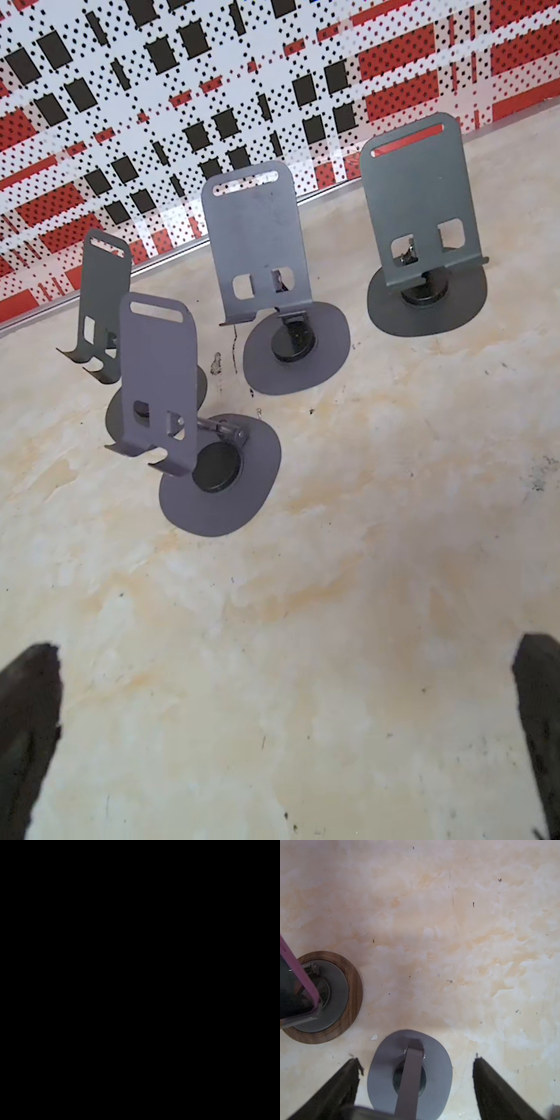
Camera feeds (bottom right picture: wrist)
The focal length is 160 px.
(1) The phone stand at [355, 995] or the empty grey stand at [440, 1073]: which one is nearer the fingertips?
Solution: empty grey stand
